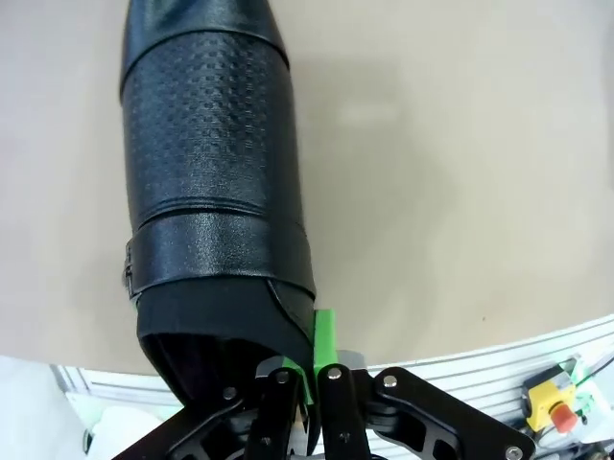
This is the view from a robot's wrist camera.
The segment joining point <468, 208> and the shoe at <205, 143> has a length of 155 millimeters.
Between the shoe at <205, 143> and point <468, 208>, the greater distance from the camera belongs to point <468, 208>.
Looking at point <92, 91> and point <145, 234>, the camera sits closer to point <145, 234>.
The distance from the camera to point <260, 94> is 136 millimeters.
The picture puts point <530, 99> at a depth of 172 millimeters.
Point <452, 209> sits 197 millimeters from the camera.
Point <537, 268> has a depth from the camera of 215 millimeters.
